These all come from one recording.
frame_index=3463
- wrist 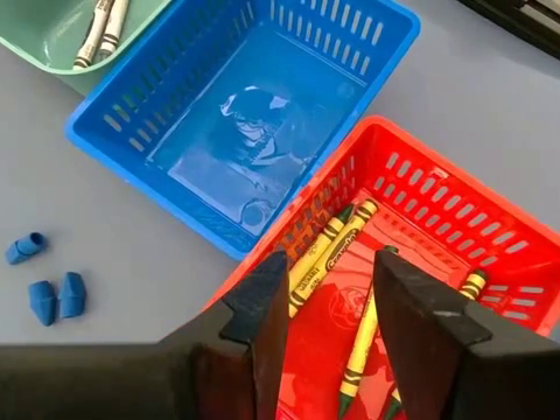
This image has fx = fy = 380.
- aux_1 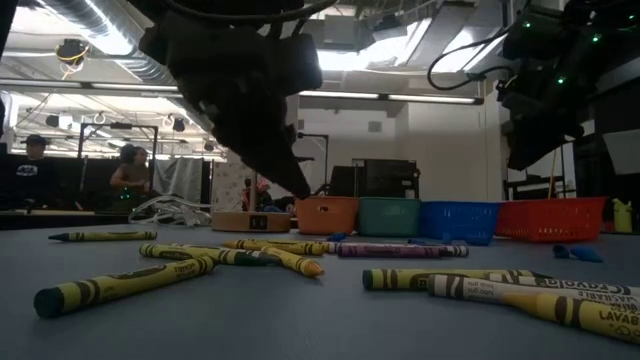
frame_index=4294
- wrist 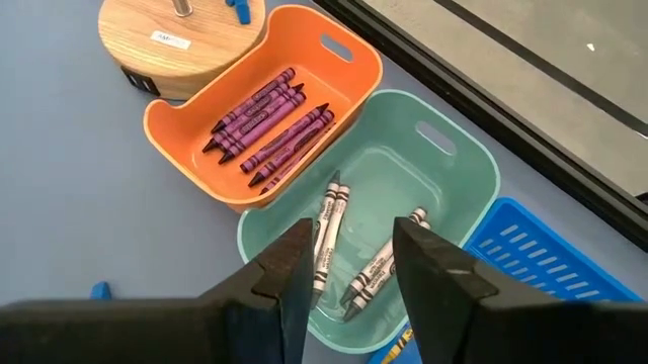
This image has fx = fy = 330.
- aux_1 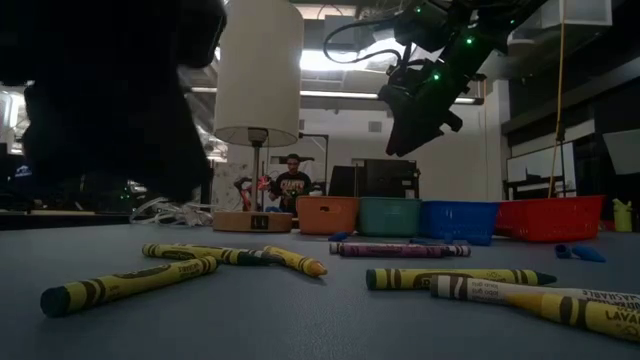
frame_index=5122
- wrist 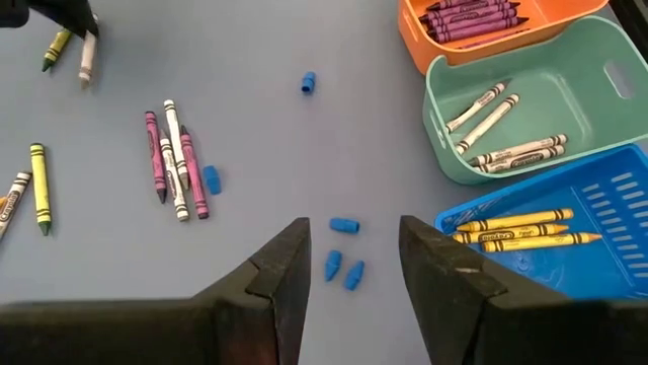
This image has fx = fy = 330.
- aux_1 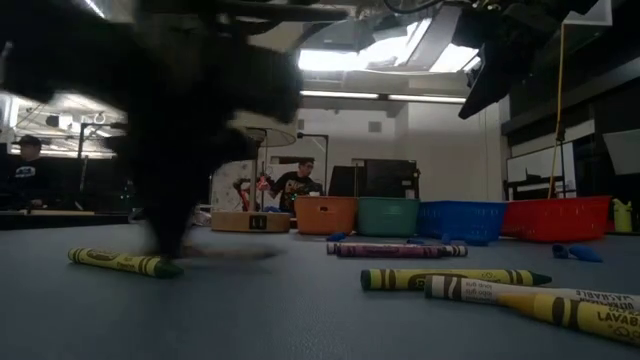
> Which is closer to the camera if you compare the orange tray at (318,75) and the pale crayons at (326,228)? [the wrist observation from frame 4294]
The pale crayons.
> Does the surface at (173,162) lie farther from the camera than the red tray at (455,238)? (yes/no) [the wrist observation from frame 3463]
Yes.
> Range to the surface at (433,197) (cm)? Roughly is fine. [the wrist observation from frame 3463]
19 cm.
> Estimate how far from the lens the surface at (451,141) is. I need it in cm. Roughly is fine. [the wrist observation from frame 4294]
24 cm.
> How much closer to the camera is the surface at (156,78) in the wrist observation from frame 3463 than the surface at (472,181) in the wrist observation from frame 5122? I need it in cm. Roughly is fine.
4 cm.
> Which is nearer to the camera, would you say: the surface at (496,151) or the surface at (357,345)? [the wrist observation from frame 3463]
The surface at (357,345).
